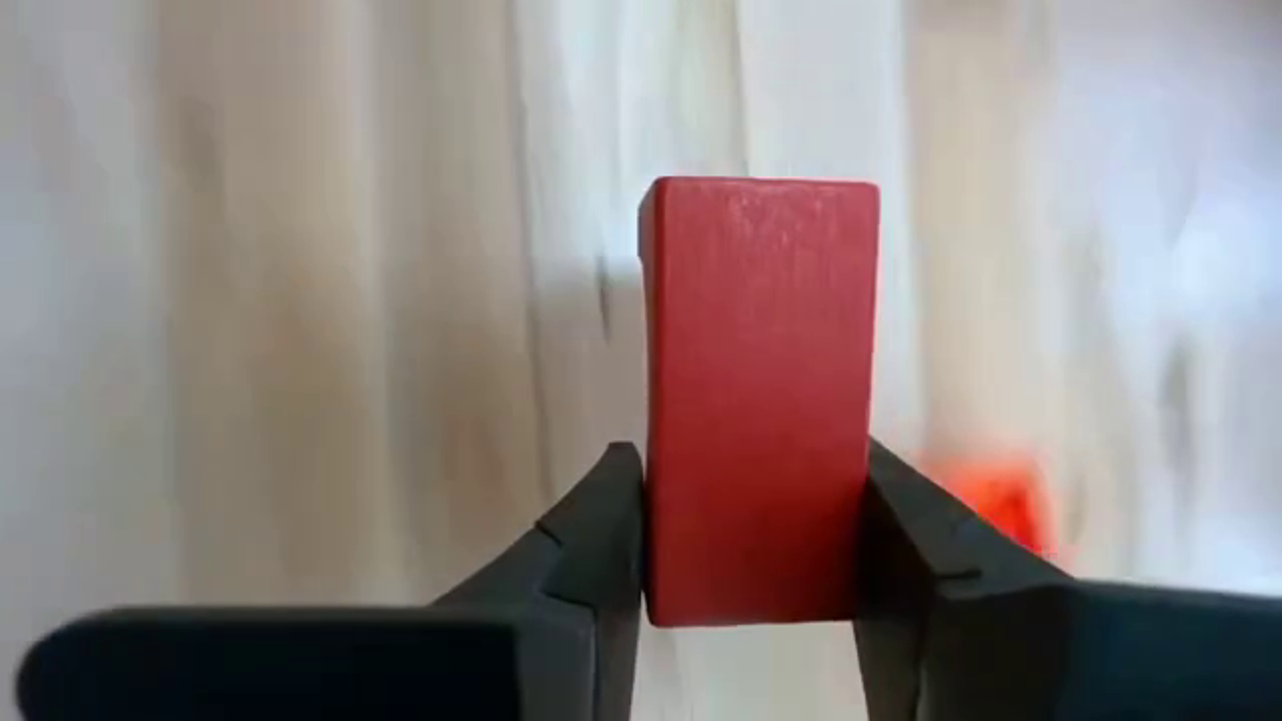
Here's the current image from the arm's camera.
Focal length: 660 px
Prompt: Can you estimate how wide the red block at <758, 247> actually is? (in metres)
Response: 0.028m

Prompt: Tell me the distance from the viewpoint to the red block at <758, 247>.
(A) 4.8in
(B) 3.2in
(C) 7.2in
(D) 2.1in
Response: (B)

